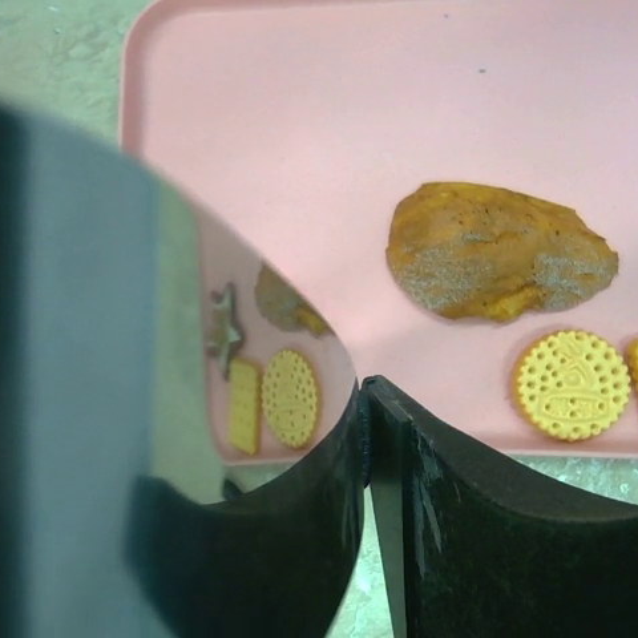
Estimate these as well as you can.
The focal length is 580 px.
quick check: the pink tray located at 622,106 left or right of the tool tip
Right
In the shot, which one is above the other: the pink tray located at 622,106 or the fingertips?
The pink tray located at 622,106
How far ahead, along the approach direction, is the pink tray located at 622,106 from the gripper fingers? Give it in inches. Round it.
6 in
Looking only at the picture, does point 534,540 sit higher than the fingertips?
No
